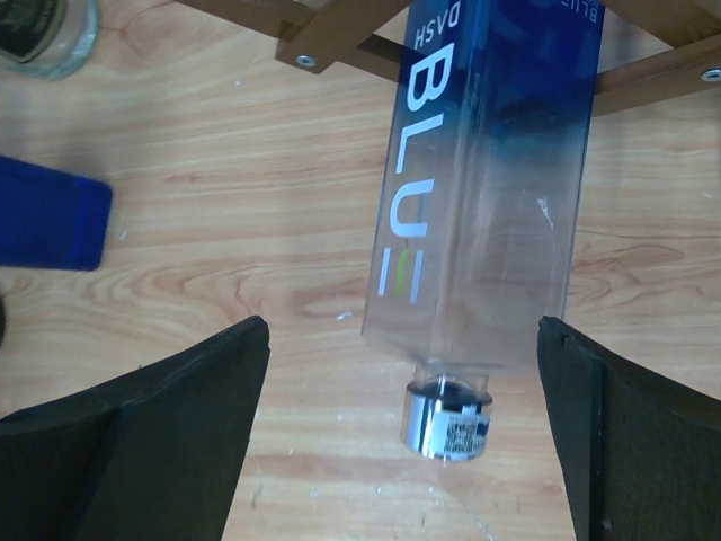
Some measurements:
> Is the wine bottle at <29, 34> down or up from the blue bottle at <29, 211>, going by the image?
up
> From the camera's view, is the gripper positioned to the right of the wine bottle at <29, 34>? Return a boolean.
true
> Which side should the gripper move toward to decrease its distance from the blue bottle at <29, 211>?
left
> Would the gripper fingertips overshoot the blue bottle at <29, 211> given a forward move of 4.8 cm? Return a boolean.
false
